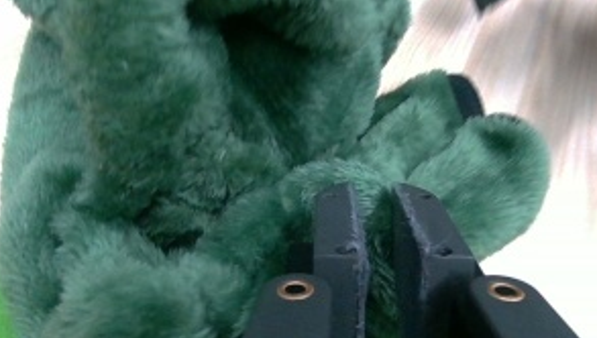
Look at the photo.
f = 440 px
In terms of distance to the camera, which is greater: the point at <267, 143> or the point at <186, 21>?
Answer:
The point at <267, 143>
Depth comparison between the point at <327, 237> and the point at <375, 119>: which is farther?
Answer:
The point at <375, 119>
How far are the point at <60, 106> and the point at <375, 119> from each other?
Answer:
9.0 centimetres
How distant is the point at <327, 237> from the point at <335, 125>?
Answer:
4.8 centimetres
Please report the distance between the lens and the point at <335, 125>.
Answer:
12.4 centimetres
